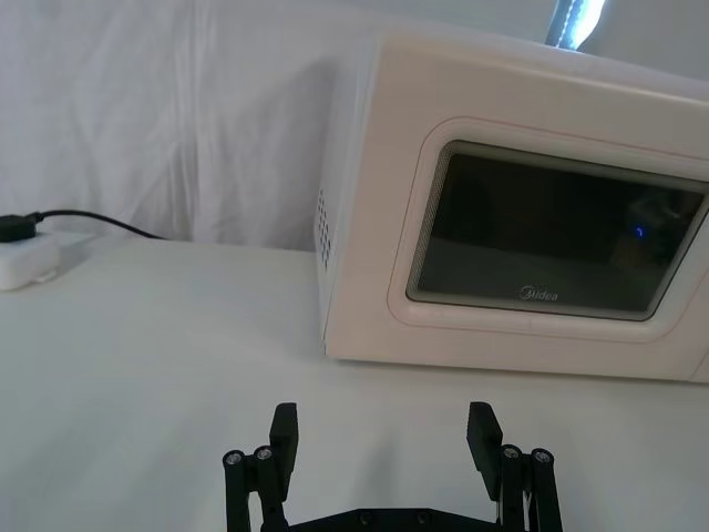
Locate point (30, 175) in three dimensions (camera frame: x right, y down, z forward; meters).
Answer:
(-0.409, -0.113, 0.544)

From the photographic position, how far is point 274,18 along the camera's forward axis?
1.712 ft

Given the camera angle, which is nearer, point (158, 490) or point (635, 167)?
point (158, 490)

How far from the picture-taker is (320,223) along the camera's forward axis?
508 mm

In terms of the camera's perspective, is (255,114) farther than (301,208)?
No

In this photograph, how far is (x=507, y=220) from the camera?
32.2 centimetres

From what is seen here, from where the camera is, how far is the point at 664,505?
28.7 cm

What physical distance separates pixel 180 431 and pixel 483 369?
0.254 metres

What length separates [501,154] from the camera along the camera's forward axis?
0.296 metres

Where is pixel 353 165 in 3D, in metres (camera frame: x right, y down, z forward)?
(-0.003, -0.066, 0.291)

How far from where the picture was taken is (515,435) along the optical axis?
1.062ft

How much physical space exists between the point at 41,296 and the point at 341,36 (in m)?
0.437

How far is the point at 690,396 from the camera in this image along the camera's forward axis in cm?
40.8

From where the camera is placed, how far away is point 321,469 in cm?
27.1

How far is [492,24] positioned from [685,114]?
0.584 meters

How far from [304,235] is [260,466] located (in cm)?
50.4

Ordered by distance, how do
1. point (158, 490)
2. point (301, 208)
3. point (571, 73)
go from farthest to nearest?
point (301, 208), point (571, 73), point (158, 490)

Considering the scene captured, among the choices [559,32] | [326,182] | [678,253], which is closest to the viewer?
[678,253]

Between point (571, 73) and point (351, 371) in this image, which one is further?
point (351, 371)

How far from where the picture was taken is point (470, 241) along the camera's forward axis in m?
0.325

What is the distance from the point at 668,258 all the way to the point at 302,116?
0.434 m

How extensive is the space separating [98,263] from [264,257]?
17.9 cm

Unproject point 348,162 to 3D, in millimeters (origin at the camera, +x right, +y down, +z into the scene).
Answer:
(-7, -70, 298)
